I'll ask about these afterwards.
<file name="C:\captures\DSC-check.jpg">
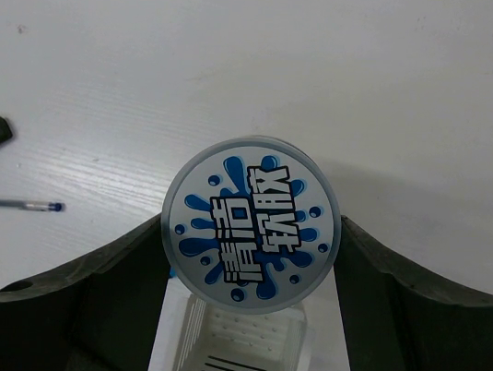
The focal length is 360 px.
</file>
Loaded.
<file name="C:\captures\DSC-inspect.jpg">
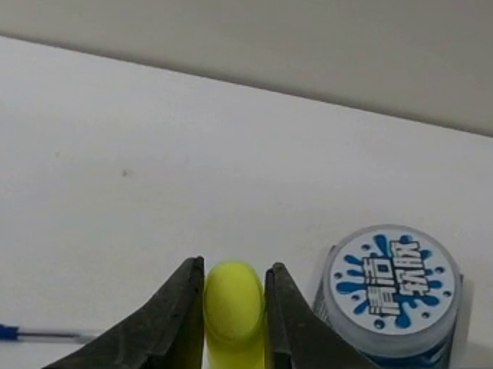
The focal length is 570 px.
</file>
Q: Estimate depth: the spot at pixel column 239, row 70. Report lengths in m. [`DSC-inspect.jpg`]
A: Roughly 0.576 m from the viewpoint.
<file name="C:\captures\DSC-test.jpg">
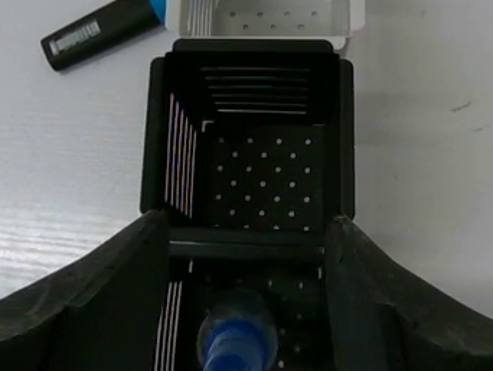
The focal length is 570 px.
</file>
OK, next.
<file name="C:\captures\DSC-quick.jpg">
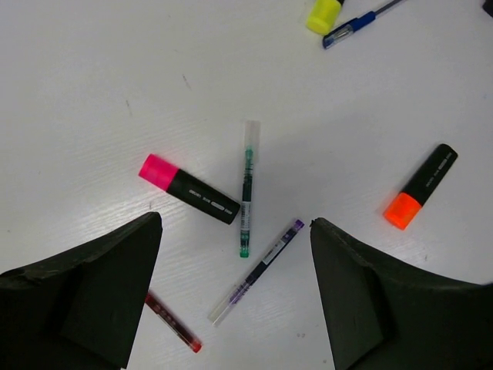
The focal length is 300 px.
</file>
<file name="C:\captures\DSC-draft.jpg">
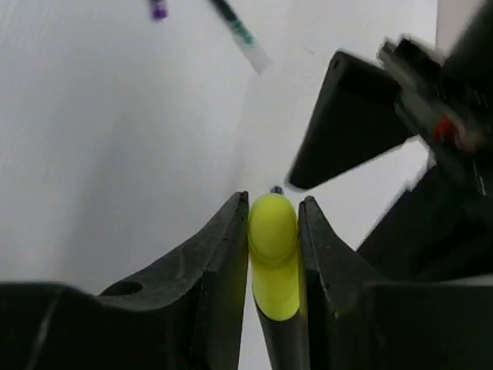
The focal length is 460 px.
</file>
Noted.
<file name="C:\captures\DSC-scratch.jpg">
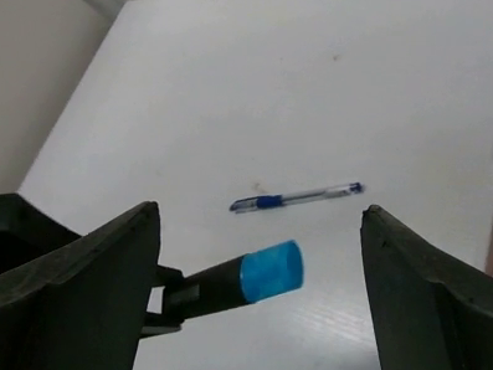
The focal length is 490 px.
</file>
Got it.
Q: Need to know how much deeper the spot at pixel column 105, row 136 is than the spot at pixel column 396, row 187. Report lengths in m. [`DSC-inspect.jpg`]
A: About 0.088 m.
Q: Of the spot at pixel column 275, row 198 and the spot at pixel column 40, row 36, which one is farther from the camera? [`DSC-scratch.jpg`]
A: the spot at pixel column 40, row 36
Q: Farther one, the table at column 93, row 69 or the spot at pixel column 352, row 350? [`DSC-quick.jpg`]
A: The table at column 93, row 69 is farther.
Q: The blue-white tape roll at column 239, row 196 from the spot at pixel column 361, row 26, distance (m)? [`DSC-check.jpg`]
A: Straight line: 0.275 m.
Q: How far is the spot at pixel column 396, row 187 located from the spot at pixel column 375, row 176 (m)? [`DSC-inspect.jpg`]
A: ~0.020 m
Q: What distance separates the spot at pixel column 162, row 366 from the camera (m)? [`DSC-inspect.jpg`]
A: Estimated at 0.080 m.
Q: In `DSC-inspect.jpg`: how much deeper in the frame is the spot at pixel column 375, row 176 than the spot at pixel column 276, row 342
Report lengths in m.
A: Around 0.394 m, I think.
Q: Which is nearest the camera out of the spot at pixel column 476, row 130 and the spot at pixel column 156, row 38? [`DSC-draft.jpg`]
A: It looks like the spot at pixel column 476, row 130 is nearer.
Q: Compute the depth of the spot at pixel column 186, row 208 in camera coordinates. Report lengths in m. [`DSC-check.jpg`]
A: Close to 0.129 m.
